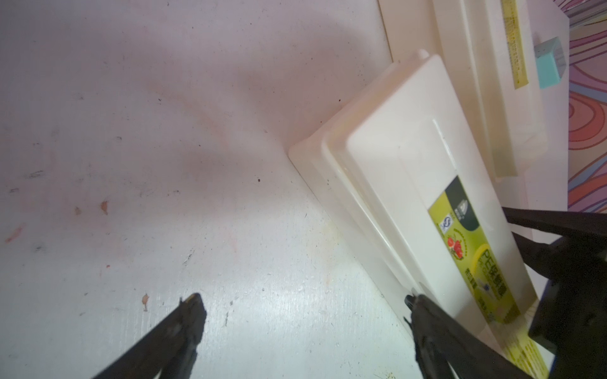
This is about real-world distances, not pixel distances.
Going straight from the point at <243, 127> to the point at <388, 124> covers 11 cm.
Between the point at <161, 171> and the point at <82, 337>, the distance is 10 cm.
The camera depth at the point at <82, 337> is 13 cm.
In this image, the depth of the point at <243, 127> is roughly 17 cm.
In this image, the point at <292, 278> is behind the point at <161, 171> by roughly 4 cm.
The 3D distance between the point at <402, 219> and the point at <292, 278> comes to 11 cm.
